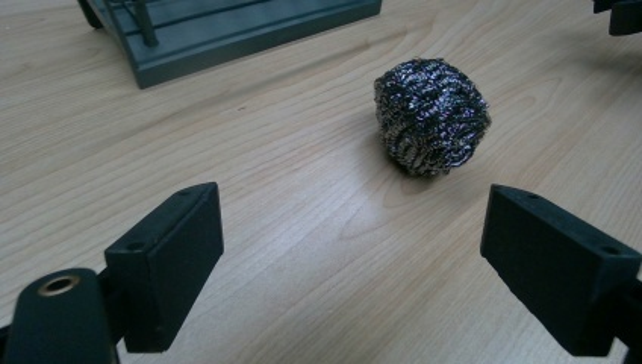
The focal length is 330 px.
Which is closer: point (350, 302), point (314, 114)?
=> Point (350, 302)
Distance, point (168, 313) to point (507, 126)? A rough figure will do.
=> 0.23 m
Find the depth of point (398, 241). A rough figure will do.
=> 0.16 m
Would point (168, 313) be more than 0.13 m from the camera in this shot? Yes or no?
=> No
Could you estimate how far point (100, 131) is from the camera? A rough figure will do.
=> 0.18 m
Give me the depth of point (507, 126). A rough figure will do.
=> 0.22 m
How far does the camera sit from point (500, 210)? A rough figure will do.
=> 0.09 m
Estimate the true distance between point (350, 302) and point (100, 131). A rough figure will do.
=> 0.16 m
